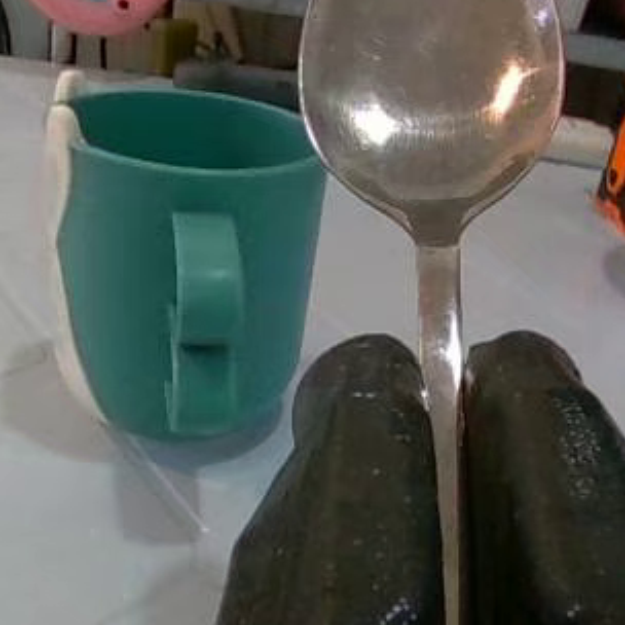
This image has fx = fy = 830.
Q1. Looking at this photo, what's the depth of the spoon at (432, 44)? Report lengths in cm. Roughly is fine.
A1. 12 centimeters

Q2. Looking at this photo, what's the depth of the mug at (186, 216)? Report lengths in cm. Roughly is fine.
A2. 20 centimeters

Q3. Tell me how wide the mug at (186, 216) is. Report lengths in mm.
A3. 71 millimeters

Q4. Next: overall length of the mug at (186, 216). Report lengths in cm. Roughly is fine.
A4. 11 centimeters

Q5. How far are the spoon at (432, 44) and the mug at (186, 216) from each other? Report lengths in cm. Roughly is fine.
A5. 10 centimeters

